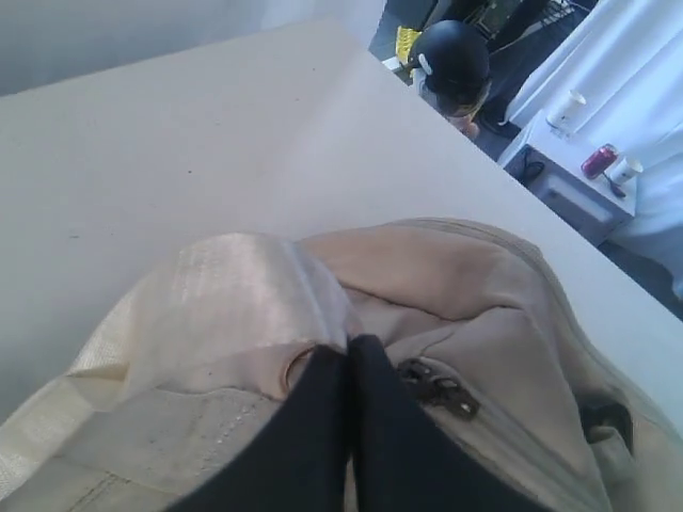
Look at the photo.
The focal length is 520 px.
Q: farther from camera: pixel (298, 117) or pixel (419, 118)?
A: pixel (419, 118)
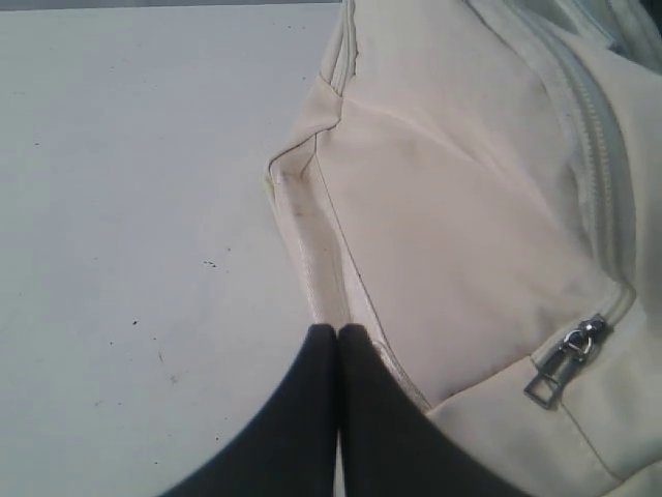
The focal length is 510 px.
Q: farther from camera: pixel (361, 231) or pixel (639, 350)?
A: pixel (361, 231)
